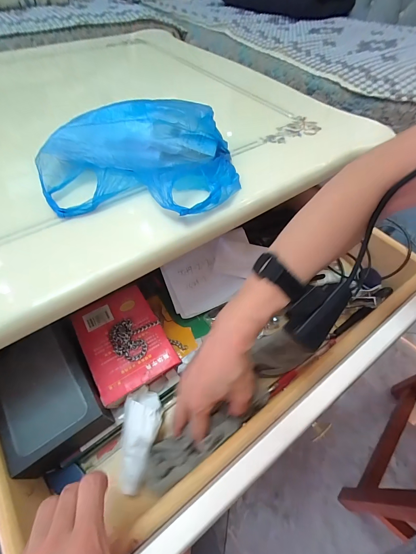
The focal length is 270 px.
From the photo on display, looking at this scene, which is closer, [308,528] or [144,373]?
[144,373]

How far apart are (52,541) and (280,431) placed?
16.7cm

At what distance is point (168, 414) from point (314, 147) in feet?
1.40

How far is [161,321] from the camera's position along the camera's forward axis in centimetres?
40.3

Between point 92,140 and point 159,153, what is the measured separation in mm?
82

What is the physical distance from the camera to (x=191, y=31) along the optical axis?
1.26 meters

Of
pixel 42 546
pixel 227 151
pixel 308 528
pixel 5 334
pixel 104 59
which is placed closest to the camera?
pixel 42 546

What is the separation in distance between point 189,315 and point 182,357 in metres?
0.06

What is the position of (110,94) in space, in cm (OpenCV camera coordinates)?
(-34.8, -65.3, 97.3)

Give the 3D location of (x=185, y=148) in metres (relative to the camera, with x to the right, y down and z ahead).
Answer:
(-0.028, -0.158, 0.335)

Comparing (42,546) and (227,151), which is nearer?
(42,546)

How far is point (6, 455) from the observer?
25.9cm

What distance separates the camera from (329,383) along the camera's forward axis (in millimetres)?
241

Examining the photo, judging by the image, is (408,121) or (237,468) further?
(408,121)

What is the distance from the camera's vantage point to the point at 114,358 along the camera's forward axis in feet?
1.09

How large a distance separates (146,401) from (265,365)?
16.2 cm

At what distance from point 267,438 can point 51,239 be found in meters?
0.28

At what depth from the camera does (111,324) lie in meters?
0.36

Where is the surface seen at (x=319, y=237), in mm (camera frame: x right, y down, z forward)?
(99, -35, 243)

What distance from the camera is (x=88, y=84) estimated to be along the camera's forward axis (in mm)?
981

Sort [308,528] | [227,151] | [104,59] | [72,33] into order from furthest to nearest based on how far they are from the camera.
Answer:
[72,33] > [104,59] > [308,528] > [227,151]

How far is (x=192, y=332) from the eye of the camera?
0.39m

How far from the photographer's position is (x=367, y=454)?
1.941 feet
